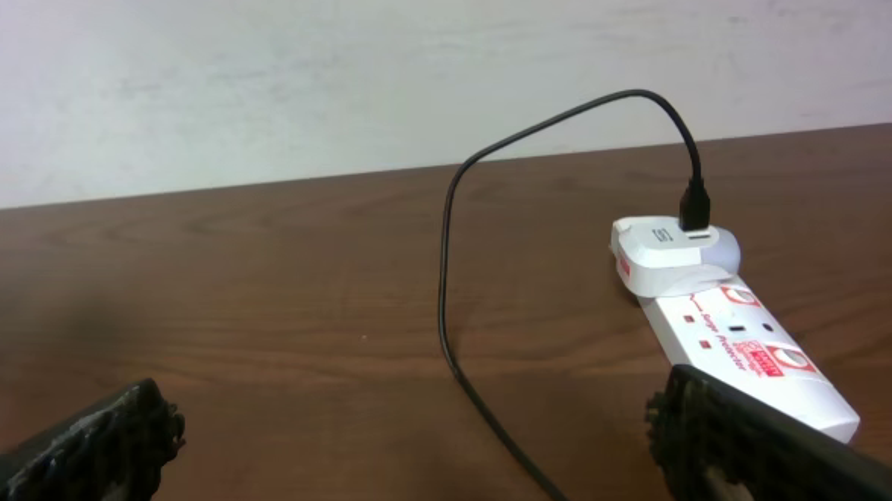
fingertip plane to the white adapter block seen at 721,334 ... 166mm
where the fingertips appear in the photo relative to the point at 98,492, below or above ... above
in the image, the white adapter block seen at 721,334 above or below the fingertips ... above
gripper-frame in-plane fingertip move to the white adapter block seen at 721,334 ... 186mm right / 98mm down
